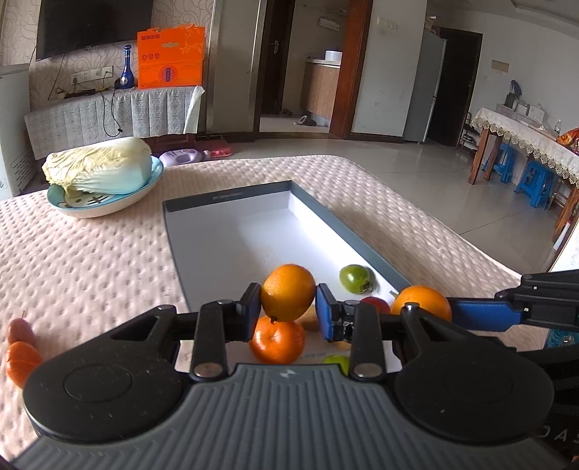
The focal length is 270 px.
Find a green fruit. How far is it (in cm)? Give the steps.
Location: (354, 276)
Edge pixels: (339, 279), (371, 279)
Apparent span = 371 − 339 = 32 px
True span ≈ 3.0 cm
Distance = focal length × true span / apparent span = 270 × 3.0 / 32 = 25.3 cm
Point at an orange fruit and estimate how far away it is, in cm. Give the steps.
Location: (288, 291)
Edge pixels: (268, 317), (306, 269)
Apparent span = √((306 − 268)² + (317 − 269)²) = 61 px
True span ≈ 3.4 cm
Distance = focal length × true span / apparent span = 270 × 3.4 / 61 = 15.0 cm
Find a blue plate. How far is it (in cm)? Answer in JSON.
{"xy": [95, 208], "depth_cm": 27.5}
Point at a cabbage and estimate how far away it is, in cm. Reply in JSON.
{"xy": [111, 167], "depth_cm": 31.1}
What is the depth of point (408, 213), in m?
0.41
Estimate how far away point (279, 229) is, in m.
0.33
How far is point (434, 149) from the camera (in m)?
3.16
